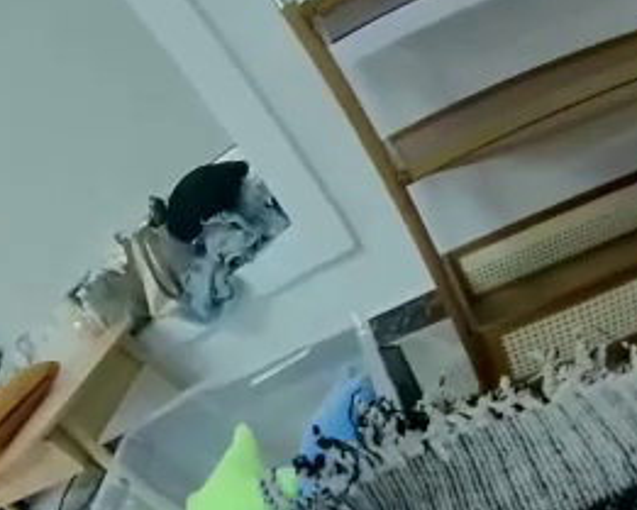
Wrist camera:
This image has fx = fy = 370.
**Distance of point (240, 8) relative to point (496, 259)? Answer in millimetres.**
748 millimetres

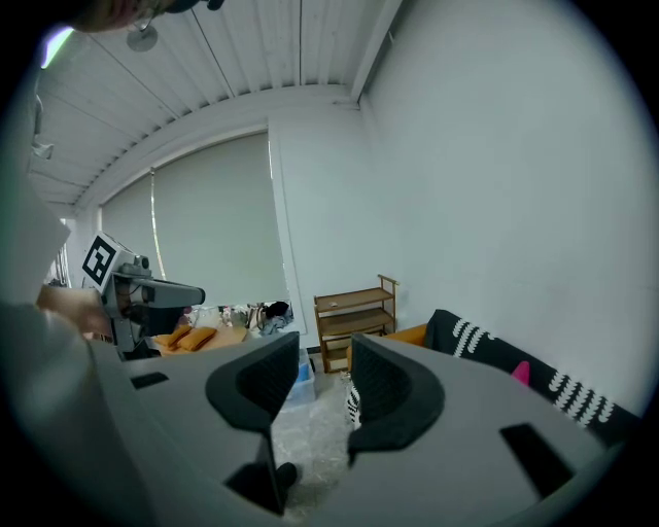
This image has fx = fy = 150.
**Distance of point (315, 203) relative to point (396, 153)? Answer in millimetres.**
858 millimetres

